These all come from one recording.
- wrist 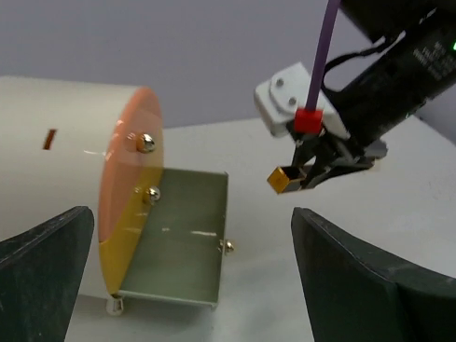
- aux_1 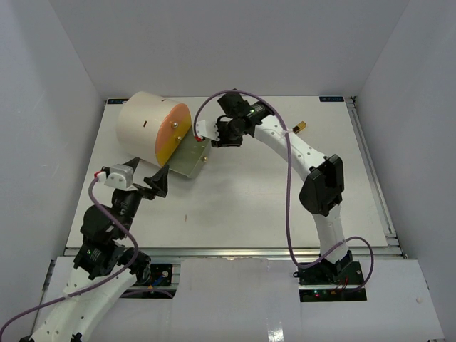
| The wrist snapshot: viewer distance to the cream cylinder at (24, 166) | 12.0 inches |
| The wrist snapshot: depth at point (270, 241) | 22.3 inches |
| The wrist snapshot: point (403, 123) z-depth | 35.3 inches |
